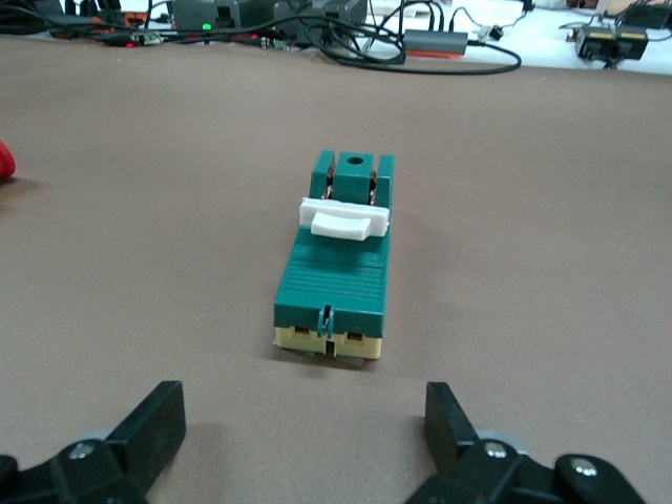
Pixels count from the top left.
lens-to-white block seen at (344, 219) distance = 0.172 meters
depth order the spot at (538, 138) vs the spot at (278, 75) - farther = the spot at (278, 75)
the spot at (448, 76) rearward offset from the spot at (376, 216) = 0.334 meters
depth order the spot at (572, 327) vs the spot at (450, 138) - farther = the spot at (450, 138)
